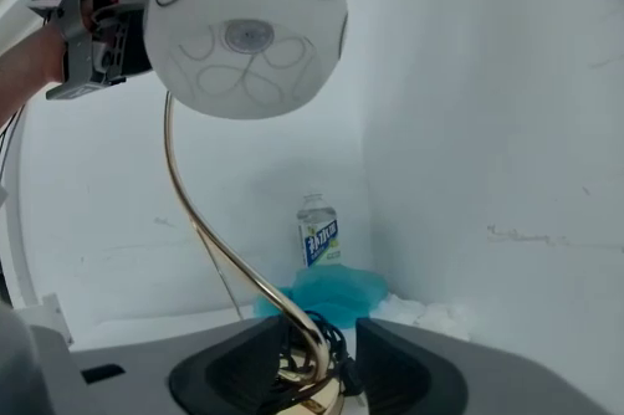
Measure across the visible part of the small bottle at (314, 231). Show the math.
Physical size ≈ 6.1 cm
Endpoints: (300, 234), (338, 227)
Apparent size = √((338 - 300)² + (234 - 227)²) = 39 px
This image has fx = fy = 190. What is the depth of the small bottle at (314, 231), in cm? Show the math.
Depth = focal length × physical size / apparent size = 190 × 6.1 / 39 = 29.7 cm
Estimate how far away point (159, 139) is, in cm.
25.8
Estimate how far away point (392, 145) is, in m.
0.250
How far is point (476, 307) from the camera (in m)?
0.156
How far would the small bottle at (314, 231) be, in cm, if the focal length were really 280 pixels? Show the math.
Depth = focal length × physical size / apparent size = 280 × 6.1 / 39 = 43.8 cm
